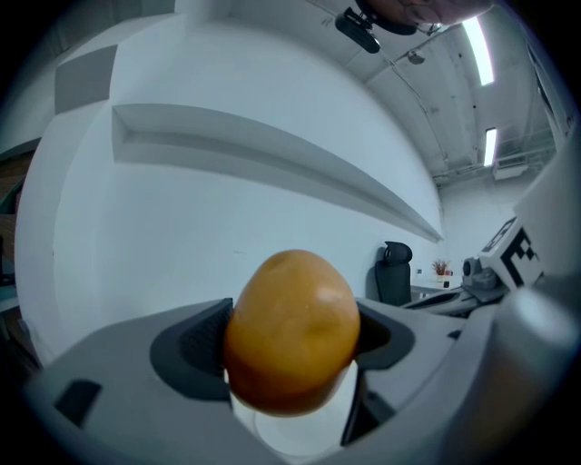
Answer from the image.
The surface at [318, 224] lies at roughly 0.633 m from the camera.
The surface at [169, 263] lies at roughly 0.355 m from the camera.
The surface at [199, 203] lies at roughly 0.413 m from the camera.
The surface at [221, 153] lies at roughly 0.449 m from the camera.
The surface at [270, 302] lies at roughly 0.061 m from the camera.
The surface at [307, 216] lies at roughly 0.608 m from the camera.
